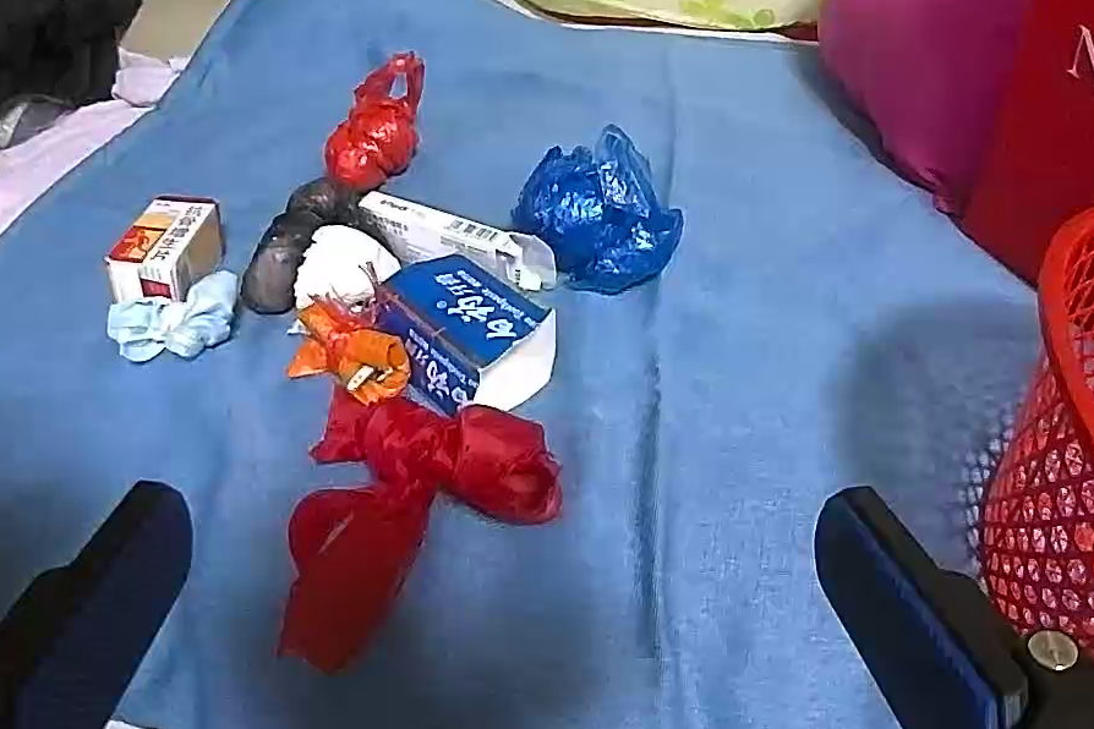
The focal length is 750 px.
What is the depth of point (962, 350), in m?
0.39
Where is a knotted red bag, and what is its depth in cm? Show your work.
Location: (376, 133)
Edges: (350, 105), (419, 144)
Size in pixels = sqrt((419 - 350)**2 + (144 - 105)**2) = 79 px
Actual size ~ 6.1 cm
Depth = focal length * actual size / size in pixels = 750 * 6.1 / 79 = 57.9 cm
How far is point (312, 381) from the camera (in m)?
0.40
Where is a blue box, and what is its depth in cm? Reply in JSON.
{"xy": [468, 329], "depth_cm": 36.9}
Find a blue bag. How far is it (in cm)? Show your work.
Location: (596, 207)
Edges: (549, 150), (642, 284)
Size in pixels = sqrt((642 - 549)**2 + (284 - 150)**2) = 163 px
Actual size ~ 9.9 cm
Depth = focal length * actual size / size in pixels = 750 * 9.9 / 163 = 45.6 cm
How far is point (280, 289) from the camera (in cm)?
43.2
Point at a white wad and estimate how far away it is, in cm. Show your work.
Location: (339, 262)
Edges: (299, 269), (395, 259)
Size in pixels = sqrt((395 - 299)**2 + (269 - 259)**2) = 97 px
Actual size ~ 5.7 cm
Depth = focal length * actual size / size in pixels = 750 * 5.7 / 97 = 44.1 cm
